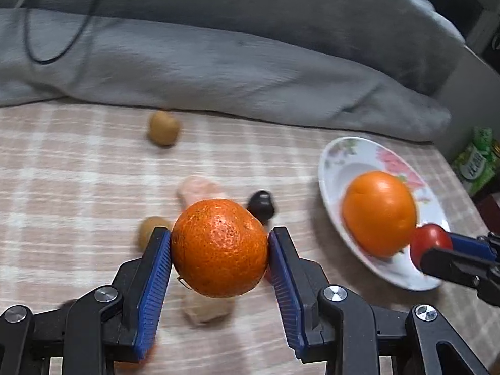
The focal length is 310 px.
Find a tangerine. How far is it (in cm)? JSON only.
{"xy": [219, 251], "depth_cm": 10.8}
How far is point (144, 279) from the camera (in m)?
0.086
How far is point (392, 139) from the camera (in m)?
0.424
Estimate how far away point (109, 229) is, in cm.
19.4
